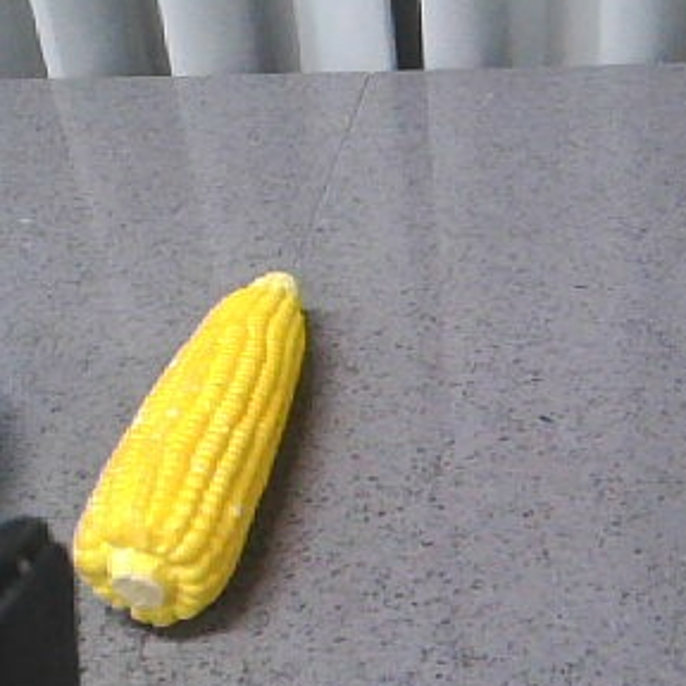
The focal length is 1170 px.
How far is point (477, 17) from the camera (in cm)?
75.7
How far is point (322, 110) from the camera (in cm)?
72.1
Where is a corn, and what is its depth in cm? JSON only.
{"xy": [175, 496], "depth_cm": 36.0}
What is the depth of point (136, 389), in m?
0.487
